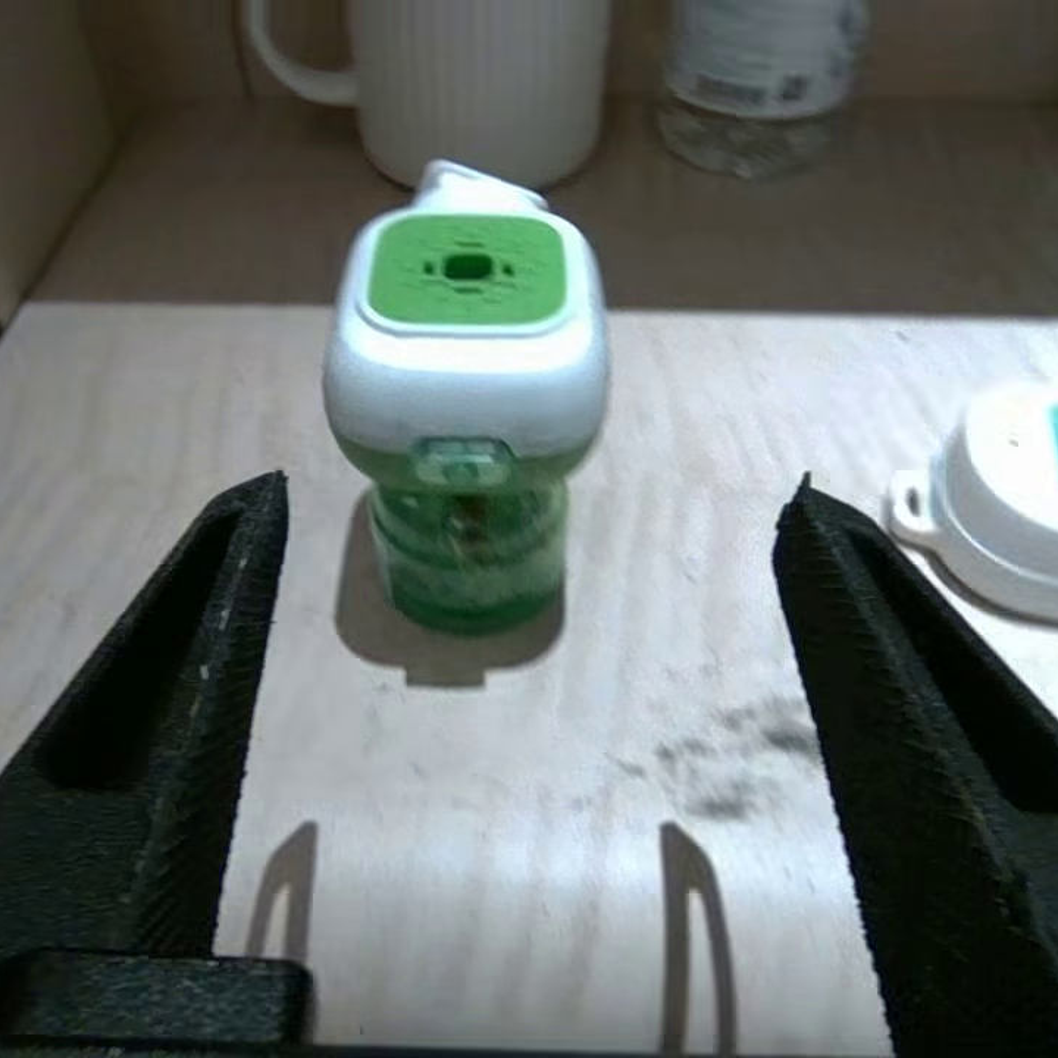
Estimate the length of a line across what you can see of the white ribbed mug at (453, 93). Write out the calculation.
True size ≈ 10.7 cm
Opposite edges: (296, 93), (601, 93)
Size in pixels = 601 - 296 = 305 px
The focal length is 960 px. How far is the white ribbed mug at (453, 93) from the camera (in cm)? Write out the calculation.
Distance = focal length × true size / size in pixels = 960 × 10.7 / 305 = 33.7 cm
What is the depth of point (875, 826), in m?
0.095
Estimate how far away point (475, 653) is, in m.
0.215
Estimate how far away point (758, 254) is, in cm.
31.5
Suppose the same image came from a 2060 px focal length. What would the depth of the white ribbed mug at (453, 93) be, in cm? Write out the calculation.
Distance = focal length × true size / size in pixels = 2060 × 10.7 / 305 = 72.3 cm
